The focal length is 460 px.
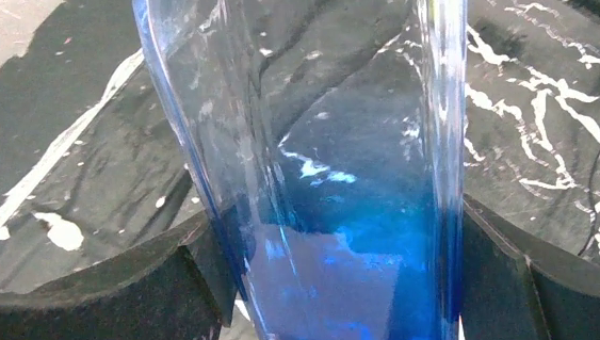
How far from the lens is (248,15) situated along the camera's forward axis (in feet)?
0.277

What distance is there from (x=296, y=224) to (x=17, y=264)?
0.227 m

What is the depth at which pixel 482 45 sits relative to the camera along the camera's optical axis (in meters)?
0.306

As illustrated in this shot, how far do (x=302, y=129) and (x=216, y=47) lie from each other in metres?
0.023

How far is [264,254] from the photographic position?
0.113 m

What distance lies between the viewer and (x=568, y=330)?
6.3 centimetres

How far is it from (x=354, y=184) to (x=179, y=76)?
4.2cm

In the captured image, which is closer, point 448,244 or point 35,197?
point 448,244

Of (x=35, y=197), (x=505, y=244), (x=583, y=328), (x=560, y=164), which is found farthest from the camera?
(x=560, y=164)

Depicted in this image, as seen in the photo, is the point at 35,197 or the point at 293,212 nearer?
the point at 293,212

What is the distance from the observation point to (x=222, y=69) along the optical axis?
9.1 cm

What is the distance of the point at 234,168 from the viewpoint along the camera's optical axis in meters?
0.102

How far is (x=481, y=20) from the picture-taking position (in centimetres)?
30.8

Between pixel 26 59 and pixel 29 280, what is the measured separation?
4.88 inches

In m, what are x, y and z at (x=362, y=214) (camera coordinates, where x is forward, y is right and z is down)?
(0.102, 0.014, 0.010)

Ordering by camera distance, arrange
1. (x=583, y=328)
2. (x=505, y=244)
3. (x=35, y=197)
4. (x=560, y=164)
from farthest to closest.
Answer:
(x=560, y=164), (x=35, y=197), (x=505, y=244), (x=583, y=328)

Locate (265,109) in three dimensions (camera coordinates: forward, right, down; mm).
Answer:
(93, -7, -12)

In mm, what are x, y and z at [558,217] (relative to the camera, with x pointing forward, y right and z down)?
(300, 177, 33)

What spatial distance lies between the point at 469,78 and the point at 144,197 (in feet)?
0.725

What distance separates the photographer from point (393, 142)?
92 mm

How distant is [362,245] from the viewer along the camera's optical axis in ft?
0.349

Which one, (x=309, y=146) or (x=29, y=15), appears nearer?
(x=309, y=146)

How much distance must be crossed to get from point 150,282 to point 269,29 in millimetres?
49
